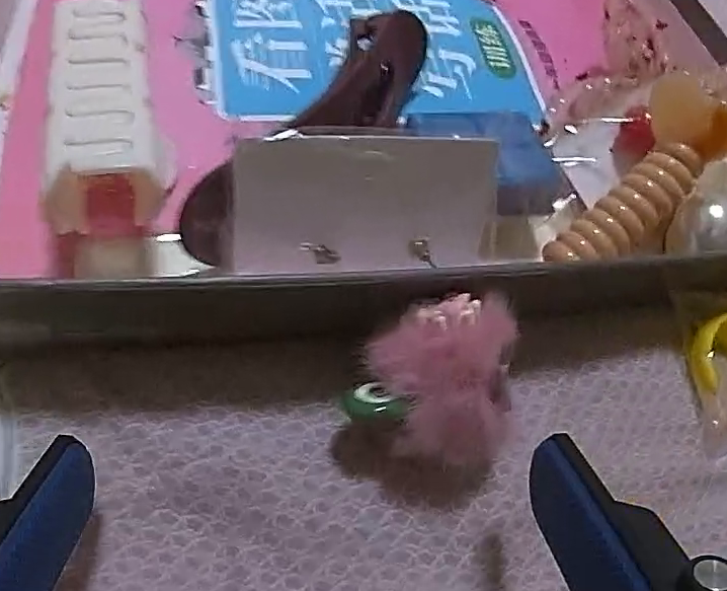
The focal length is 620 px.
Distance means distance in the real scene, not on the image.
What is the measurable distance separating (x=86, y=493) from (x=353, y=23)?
6.15 inches

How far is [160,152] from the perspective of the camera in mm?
128

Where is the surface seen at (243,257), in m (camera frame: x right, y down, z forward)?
(-0.028, -0.009, 0.144)

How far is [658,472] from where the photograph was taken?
0.157 metres

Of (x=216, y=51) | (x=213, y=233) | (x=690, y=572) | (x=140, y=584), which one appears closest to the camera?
(x=690, y=572)

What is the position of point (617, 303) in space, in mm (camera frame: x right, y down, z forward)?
(73, 2, 170)

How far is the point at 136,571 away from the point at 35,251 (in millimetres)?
86

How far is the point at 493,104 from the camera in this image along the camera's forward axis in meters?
0.217

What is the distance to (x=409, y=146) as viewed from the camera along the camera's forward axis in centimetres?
14.0

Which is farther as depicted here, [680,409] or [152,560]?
[680,409]

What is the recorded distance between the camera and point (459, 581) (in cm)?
13.0

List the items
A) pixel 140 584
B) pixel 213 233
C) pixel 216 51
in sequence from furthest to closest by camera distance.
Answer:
1. pixel 216 51
2. pixel 213 233
3. pixel 140 584

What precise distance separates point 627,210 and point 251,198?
0.347 ft

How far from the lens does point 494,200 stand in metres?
0.154

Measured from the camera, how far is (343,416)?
144 mm

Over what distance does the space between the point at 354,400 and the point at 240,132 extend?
0.313 feet

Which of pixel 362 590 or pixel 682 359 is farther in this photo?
pixel 682 359

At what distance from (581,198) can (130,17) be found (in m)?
0.144

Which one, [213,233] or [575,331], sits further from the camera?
[575,331]

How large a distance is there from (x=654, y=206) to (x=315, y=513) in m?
0.126

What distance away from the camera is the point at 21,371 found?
13.0cm

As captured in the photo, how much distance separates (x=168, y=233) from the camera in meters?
0.159

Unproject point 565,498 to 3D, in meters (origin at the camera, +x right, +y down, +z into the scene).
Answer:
(0.036, 0.035, 0.102)
